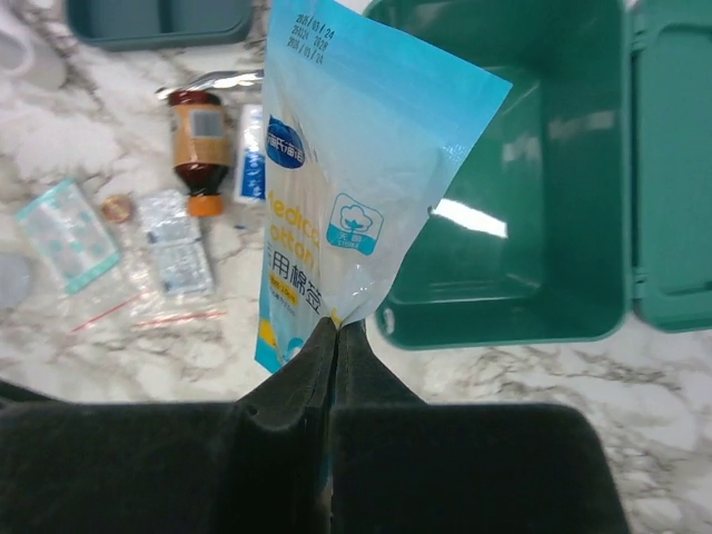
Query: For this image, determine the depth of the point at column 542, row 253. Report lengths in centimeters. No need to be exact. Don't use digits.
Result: thirty-eight centimetres
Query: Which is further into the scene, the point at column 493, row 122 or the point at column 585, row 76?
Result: the point at column 493, row 122
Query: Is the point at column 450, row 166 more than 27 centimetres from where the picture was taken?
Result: no
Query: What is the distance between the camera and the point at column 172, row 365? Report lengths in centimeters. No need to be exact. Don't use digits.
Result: forty-one centimetres
